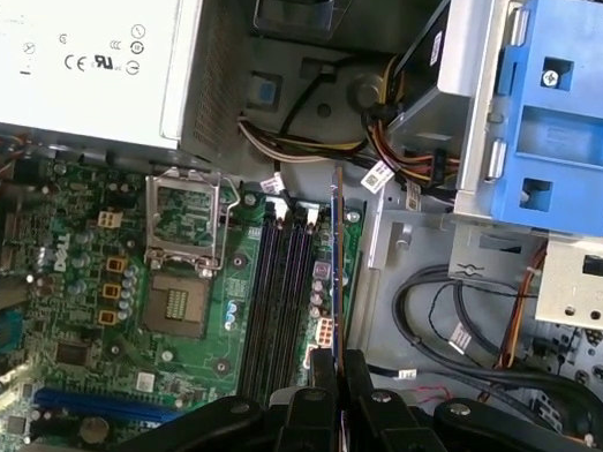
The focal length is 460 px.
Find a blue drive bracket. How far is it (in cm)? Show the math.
Position in the image: (565, 80)
Endpoints: (540, 227), (579, 0)
Apparent span = √((579 − 540)² + (227 − 0)²) = 230 px
Actual span ≈ 8.1 cm
Distance = focal length × actual span ÷ apparent span = 460 × 8.1 ÷ 230 = 16.2 cm
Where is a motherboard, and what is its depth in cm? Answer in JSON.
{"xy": [150, 316], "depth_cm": 31.4}
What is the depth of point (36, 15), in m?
0.168
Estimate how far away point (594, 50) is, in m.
0.159
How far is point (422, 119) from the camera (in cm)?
21.8
